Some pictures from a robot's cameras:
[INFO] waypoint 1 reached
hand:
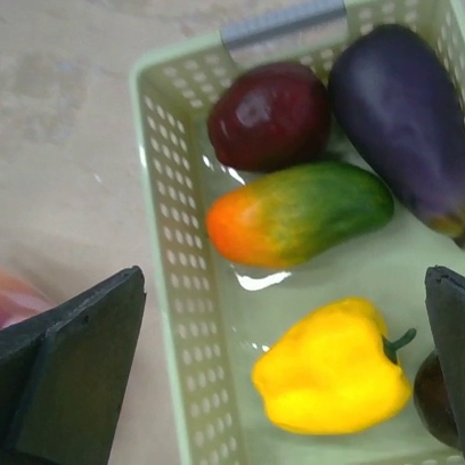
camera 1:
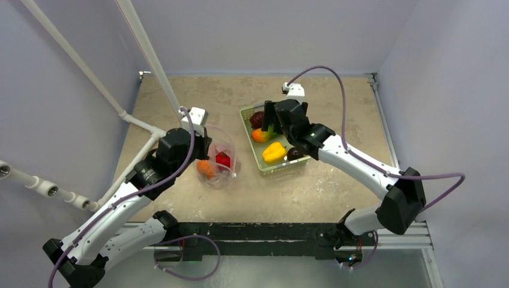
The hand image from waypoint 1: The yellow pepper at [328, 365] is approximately 7 centimeters in width.
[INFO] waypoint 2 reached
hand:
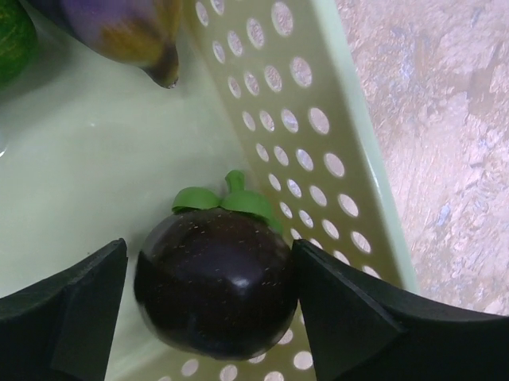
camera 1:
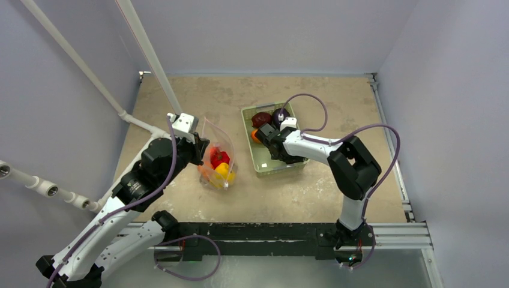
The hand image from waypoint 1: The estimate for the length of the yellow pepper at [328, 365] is 10 centimeters.
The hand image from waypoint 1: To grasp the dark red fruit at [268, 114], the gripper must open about 8 centimeters.
